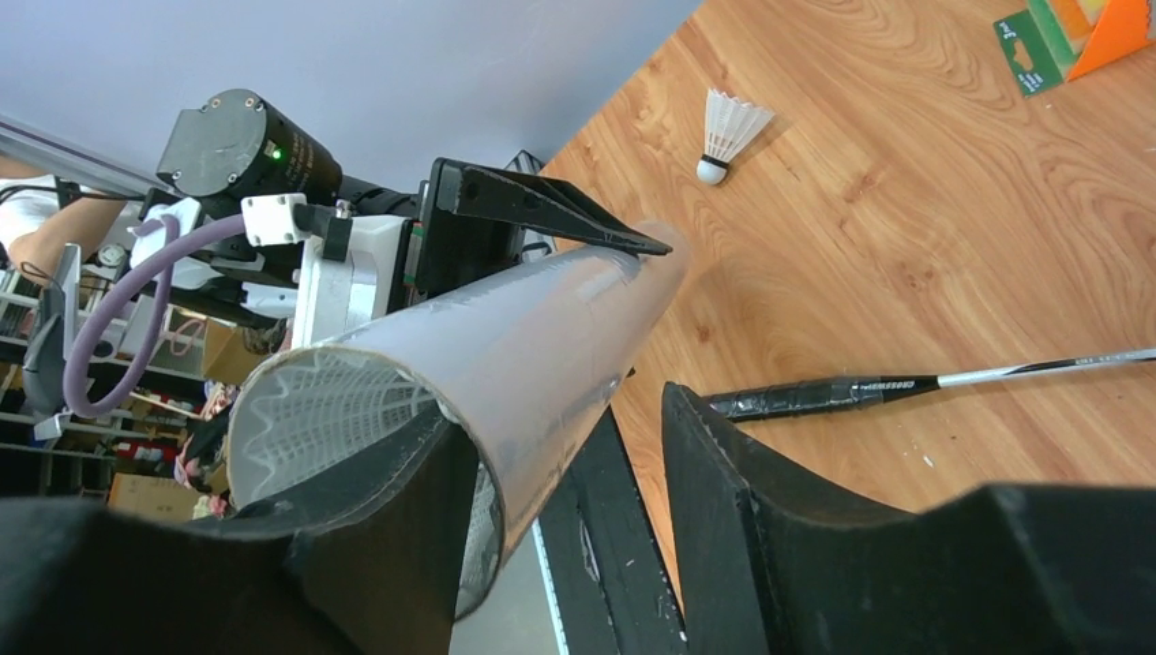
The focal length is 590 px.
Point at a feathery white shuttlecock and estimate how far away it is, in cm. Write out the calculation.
Pixel: (736, 119)
Edges: (711, 183), (742, 101)
Apparent size = sqrt((742 - 711)**2 + (183 - 101)**2) = 88 px
Real size ~ 7.4 cm
Distance from the camera = focal length * real size / apparent size = 590 * 7.4 / 88 = 49.6 cm
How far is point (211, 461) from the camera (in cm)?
310.7
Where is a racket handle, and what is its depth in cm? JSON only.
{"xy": [832, 395], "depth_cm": 39.5}
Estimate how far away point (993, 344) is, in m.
0.359
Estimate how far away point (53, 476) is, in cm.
411.6
